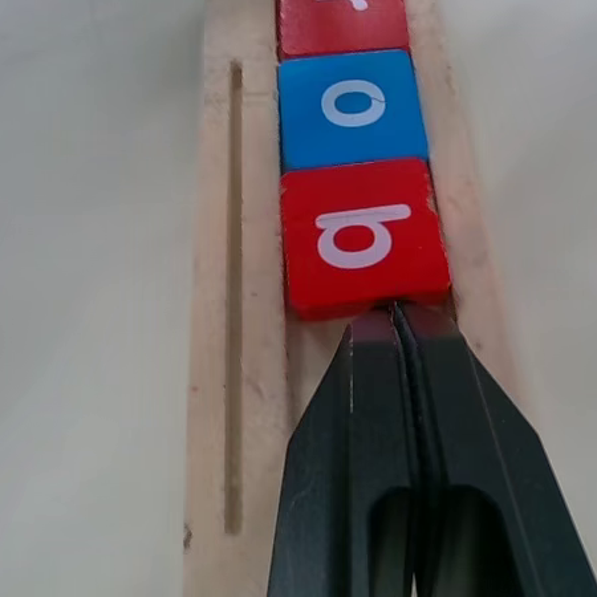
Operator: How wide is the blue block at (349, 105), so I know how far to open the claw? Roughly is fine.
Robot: 3 centimeters
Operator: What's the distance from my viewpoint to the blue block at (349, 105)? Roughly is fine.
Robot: 11 centimeters
